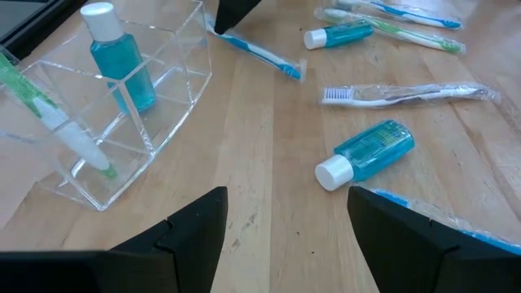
Query: Swiping the small blue bottle seen at x=371, y=150 toward the gripper: right or left, from the camera's view?
Result: left
Query: Would a small move of the gripper to the camera's left take it farther from the small blue bottle seen at x=371, y=150?
Result: yes
